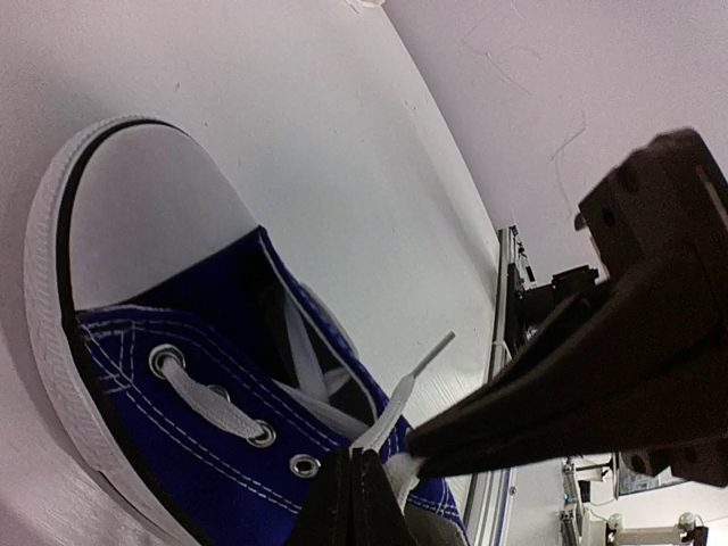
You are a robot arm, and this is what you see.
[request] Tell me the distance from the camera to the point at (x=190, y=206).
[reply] Approx. 4.0 inches
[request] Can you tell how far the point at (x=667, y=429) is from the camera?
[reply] Approx. 2.4 inches
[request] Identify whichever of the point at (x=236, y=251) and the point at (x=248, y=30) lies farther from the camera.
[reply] The point at (x=248, y=30)
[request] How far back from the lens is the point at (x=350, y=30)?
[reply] Approx. 14.5 inches
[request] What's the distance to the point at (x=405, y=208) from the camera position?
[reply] Approx. 13.4 inches
